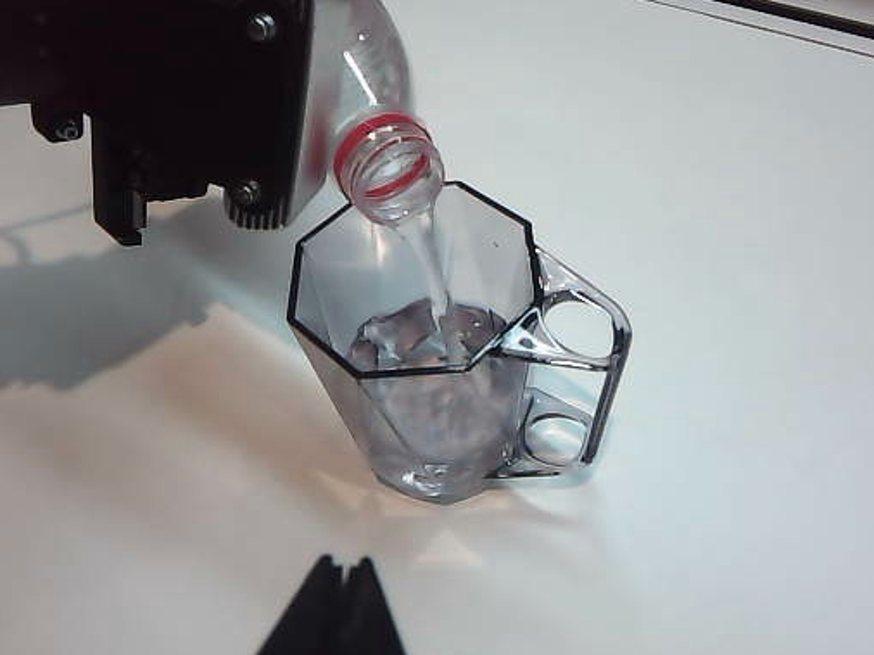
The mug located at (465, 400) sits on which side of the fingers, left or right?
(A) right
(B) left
(A) right

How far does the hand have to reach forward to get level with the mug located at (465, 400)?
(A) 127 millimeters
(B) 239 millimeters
(A) 127 millimeters

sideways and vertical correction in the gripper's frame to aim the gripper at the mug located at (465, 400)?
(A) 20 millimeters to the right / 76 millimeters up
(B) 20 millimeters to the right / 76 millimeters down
(B) 20 millimeters to the right / 76 millimeters down

